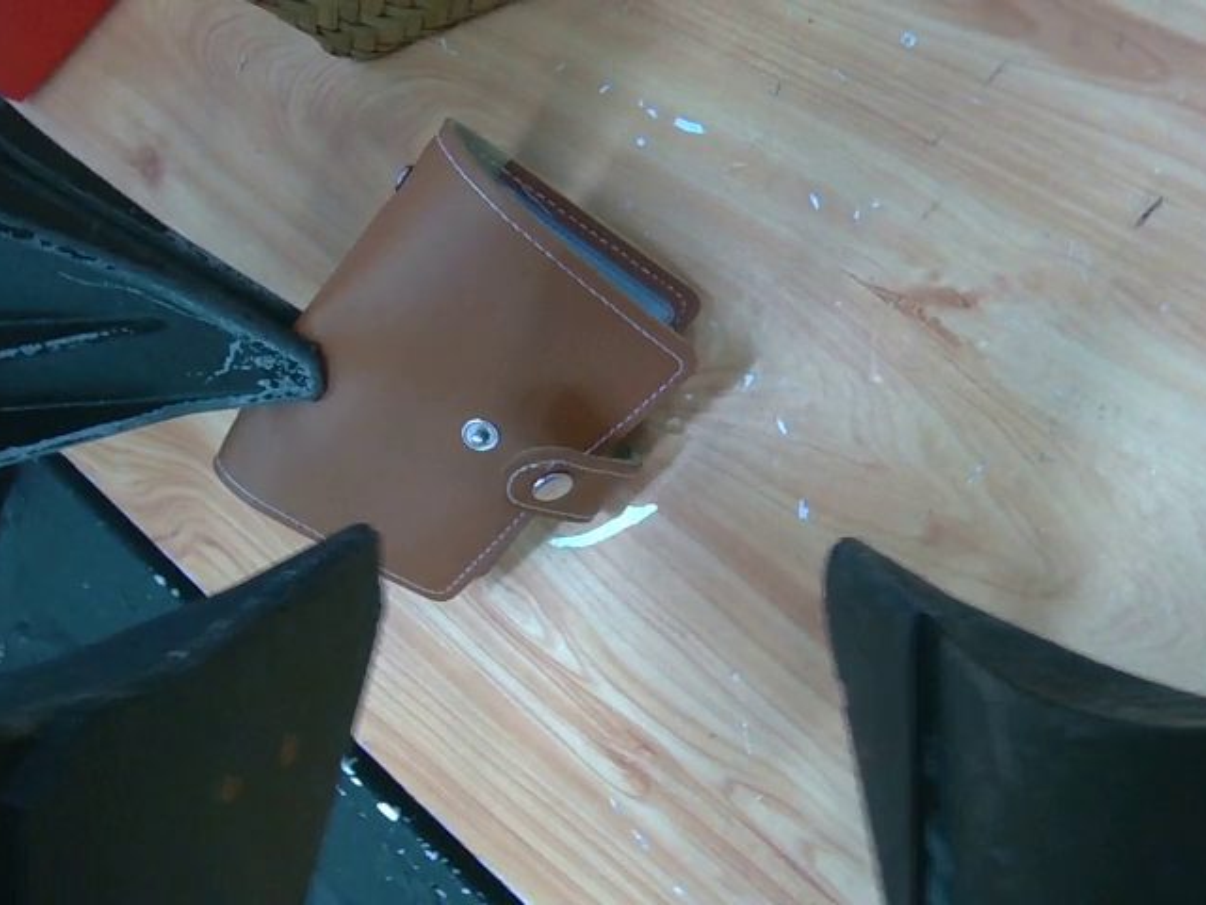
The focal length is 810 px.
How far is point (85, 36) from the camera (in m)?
0.287
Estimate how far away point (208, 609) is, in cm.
10.1
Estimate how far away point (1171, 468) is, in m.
0.168
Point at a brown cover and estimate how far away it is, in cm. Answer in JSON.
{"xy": [468, 321], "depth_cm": 17.5}
